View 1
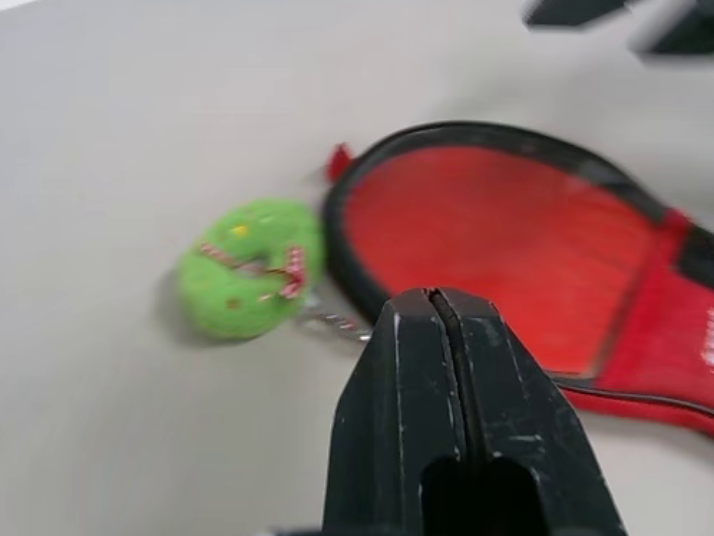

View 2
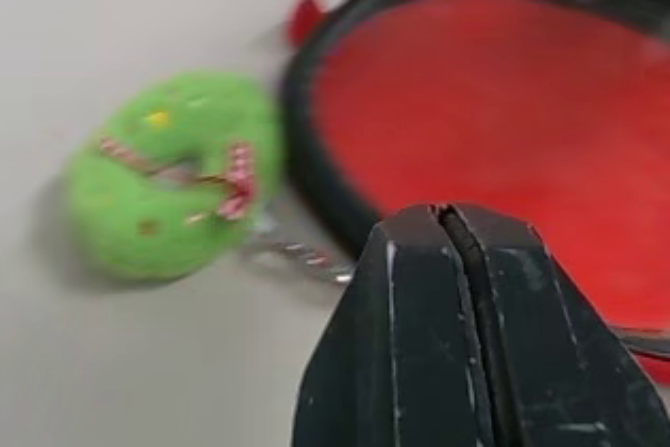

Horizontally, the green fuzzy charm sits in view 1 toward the left.
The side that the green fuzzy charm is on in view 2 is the left.
